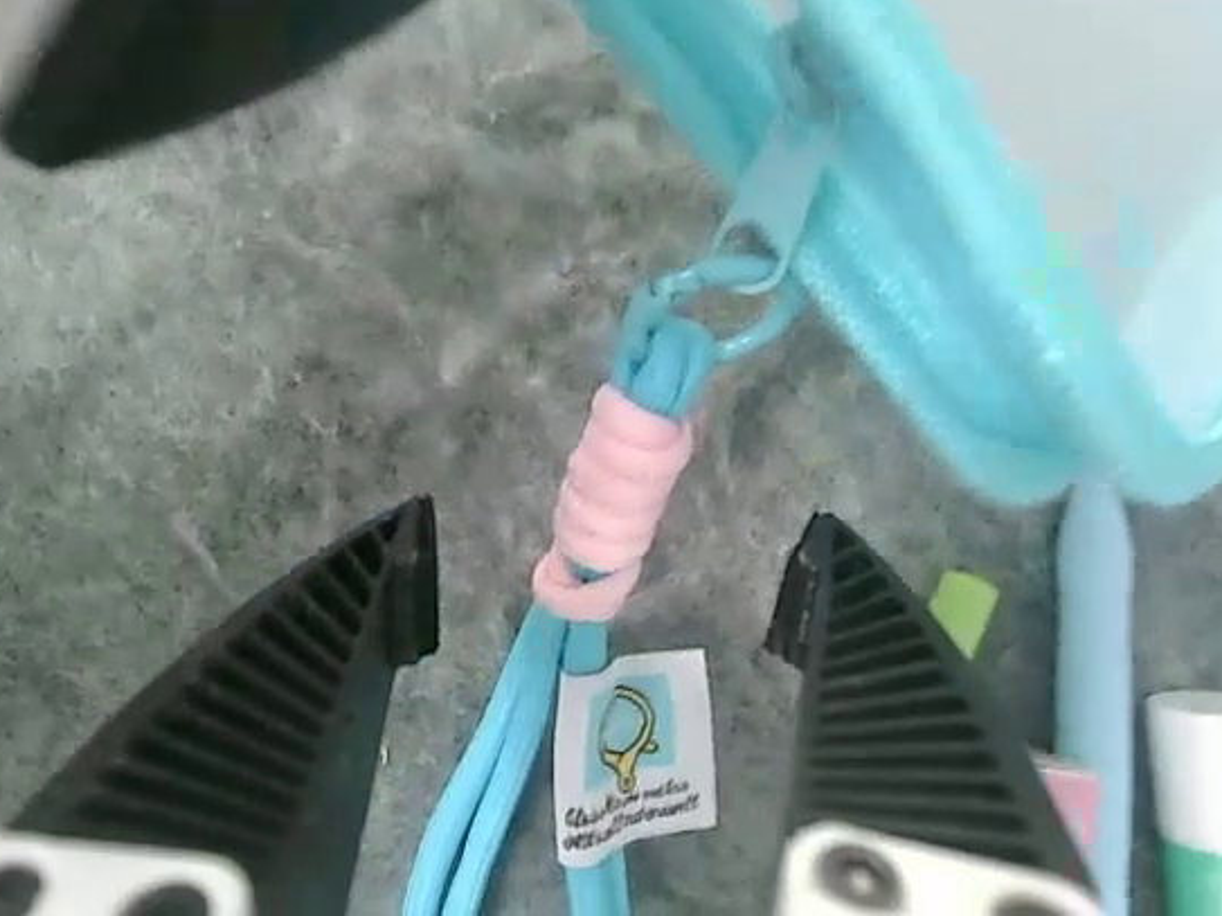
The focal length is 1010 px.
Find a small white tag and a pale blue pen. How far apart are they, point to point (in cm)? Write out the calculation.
Small white tag: pixel (633, 752), depth ≈ 17.0 cm
Pale blue pen: pixel (1094, 550), depth ≈ 17.1 cm
Offset in the image plane ≈ 8.5 cm
Depth offset = 17.1 - 17.0 = 0.1 cm
Straight-line distance = sqrt(offset in the image plane^2 + depth offset^2) = sqrt(8.5^2 + 0.1^2) = 8.5 cm
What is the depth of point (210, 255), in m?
0.177
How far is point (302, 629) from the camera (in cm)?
10.8
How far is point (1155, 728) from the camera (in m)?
0.168
